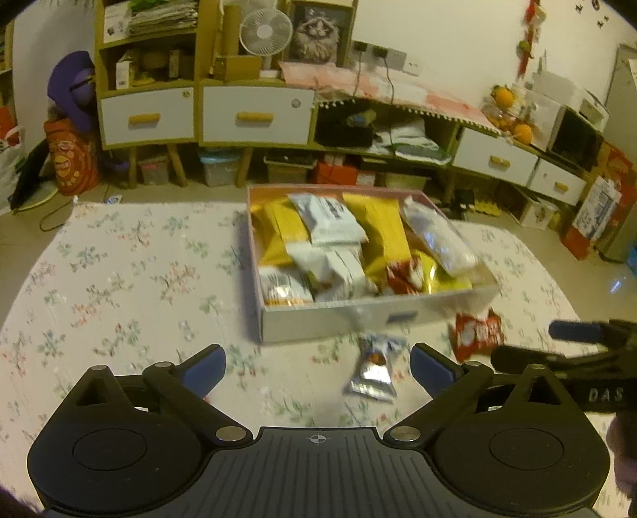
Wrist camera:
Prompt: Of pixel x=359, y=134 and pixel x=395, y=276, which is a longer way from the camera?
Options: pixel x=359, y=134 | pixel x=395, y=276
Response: pixel x=359, y=134

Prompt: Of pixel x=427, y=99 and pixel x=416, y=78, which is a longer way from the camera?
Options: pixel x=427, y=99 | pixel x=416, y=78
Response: pixel x=416, y=78

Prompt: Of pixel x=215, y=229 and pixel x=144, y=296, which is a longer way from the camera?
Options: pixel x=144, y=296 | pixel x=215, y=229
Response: pixel x=215, y=229

